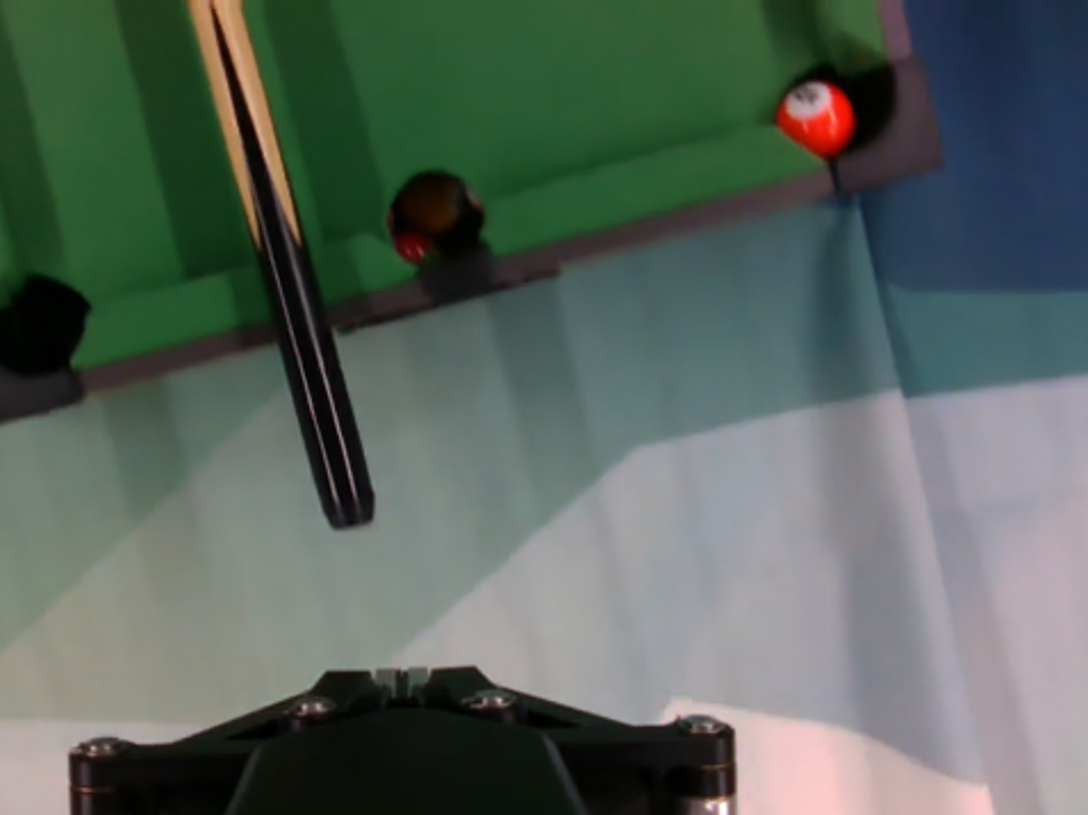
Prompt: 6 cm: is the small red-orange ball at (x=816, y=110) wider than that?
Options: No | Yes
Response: No

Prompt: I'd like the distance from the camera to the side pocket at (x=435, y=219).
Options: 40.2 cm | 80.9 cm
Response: 40.2 cm

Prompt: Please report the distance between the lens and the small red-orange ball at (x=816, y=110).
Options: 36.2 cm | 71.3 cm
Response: 36.2 cm

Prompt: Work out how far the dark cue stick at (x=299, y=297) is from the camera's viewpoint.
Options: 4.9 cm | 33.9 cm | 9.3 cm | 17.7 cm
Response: 33.9 cm

